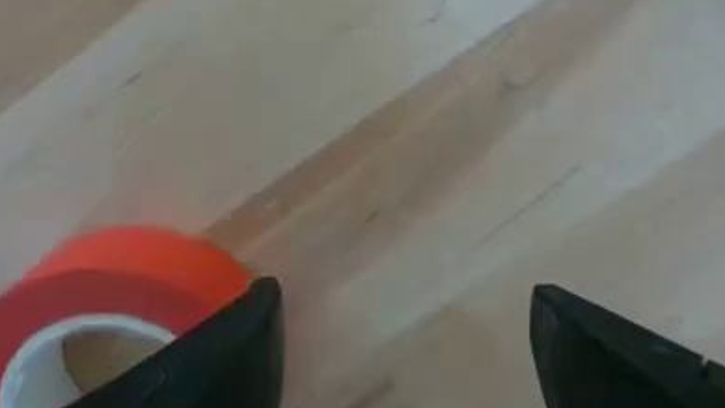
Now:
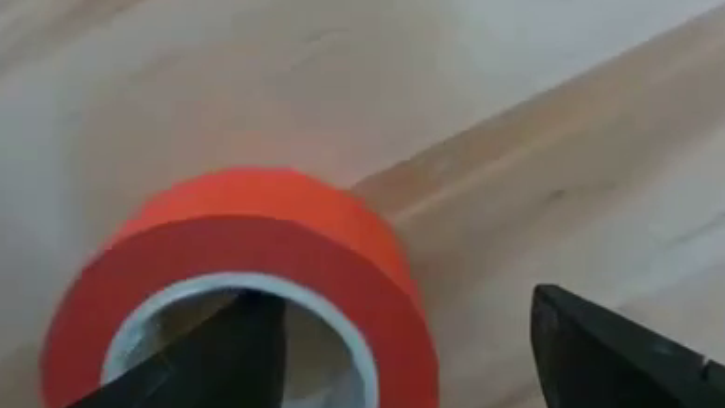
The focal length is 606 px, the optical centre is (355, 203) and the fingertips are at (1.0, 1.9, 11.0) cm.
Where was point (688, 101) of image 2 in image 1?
[465, 125]
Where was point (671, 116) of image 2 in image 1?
[454, 139]
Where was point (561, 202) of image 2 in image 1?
[378, 221]
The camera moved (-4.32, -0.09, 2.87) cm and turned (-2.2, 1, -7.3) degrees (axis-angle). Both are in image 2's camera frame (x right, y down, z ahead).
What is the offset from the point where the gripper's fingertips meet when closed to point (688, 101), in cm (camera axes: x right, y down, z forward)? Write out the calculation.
In image 1: (465, 125)
Lens distortion: small
With the camera's turn undone = (465, 125) rotated by (2.2, -1, 7.3) degrees = (465, 116)
Shift in x = 465 - 688 = -223 px
Pixels from centre = 465 - 355 = 110 px
Depth = (focal length · move right - pixels from centre · move ahead) / shift = (606 · (-4.32) - 110 · 2.87) / (-223) = (-2617.92 - 315.7) / (-223) = -2933.62 / (-223) = 13.2 cm
Right of the camera = (x - centre x) · depth / focal length = (688 - 355) · 13.2 / 606 = 7.3 cm
Down from the camera = (y - centre y) · depth / focal length = (101 - 203) · 13.2 / 606 = -2.2 cm
Offset = (right, down, depth) - fingertips = (7.3, -2.2, 13.2) - (1.0, 1.9, 11.0) = (6.3, -4.1, 2.2) cm
Would closing now pinch that exact spot? no
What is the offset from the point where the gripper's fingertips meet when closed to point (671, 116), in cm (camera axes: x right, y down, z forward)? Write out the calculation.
In image 1: (454, 139)
Lens distortion: small
With the camera's turn undone = (454, 139) rotated by (2.2, -1, 7.3) degrees = (452, 128)
Shift in x = 452 - 671 = -219 px
Pixels from centre = 452 - 355 = 97 px
Depth = (focal length · move right - pixels from centre · move ahead) / shift = (606 · (-4.32) - 97 · 2.87) / (-219) = (-2617.92 - 278.39) / (-219) = -2896.31 / (-219) = 13.2 cm
Right of the camera = (x - centre x) · depth / focal length = (671 - 355) · 13.2 / 606 = 6.9 cm
Down from the camera = (y - centre y) · depth / focal length = (116 - 203) · 13.2 / 606 = -1.9 cm
Offset = (right, down, depth) - fingertips = (6.9, -1.9, 13.2) - (1.0, 1.9, 11.0) = (5.9, -3.8, 2.2) cm
Would closing now pinch that exact spot? no
